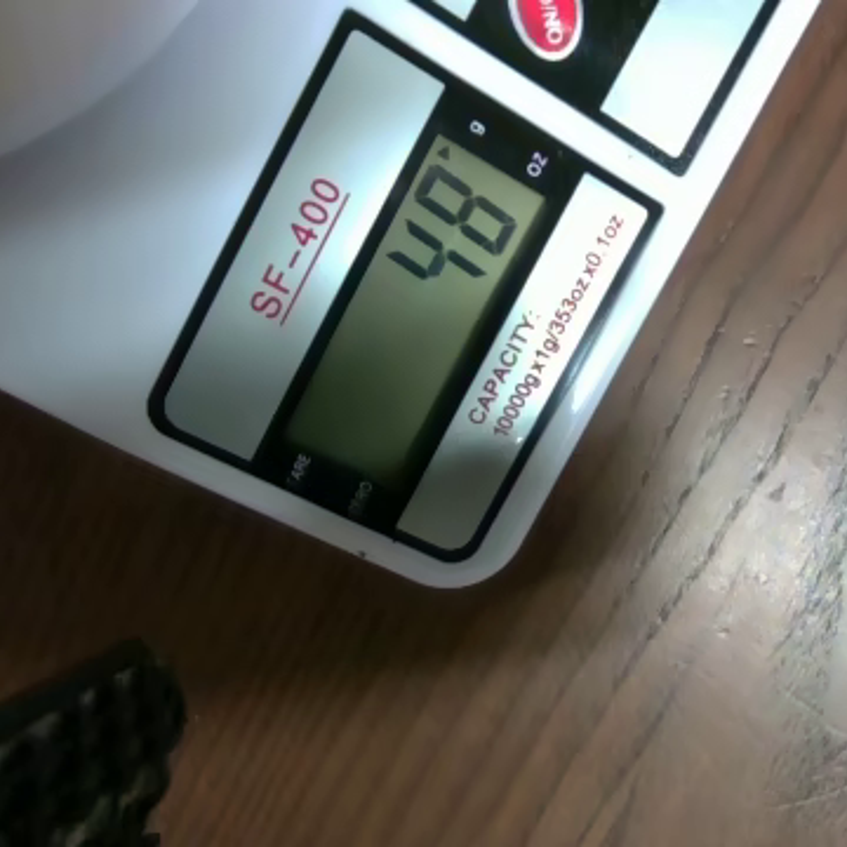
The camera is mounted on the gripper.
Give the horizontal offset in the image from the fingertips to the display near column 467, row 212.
Left by 1.1 cm
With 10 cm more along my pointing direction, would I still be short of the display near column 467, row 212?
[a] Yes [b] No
b
